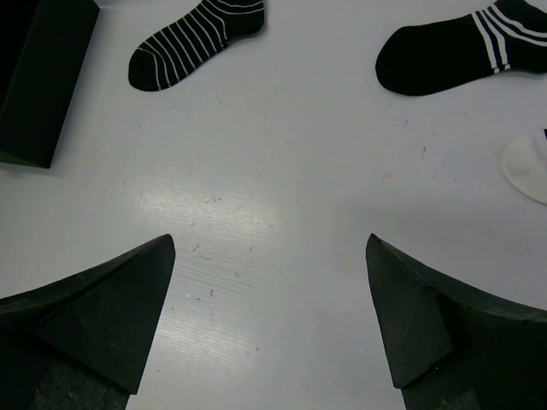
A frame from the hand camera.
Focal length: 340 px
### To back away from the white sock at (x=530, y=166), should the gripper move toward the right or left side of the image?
left

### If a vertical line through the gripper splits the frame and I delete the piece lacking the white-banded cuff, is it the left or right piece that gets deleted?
left

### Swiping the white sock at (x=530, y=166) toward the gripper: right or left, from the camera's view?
left

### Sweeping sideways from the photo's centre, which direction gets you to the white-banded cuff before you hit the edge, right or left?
right

